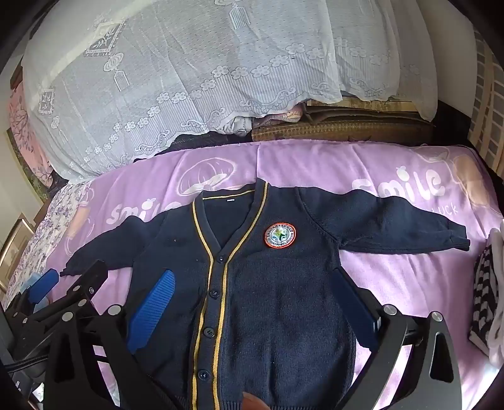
- The badge width? I need it in inches. Reply in plain English.
- A gripper closing on the badge needs an opening of about 2.0 inches.
- What's the camera depth reading for the cardigan? I need it in inches. Reply in plain English.
- Along the camera's viewing axis, the cardigan is 9.0 inches out.
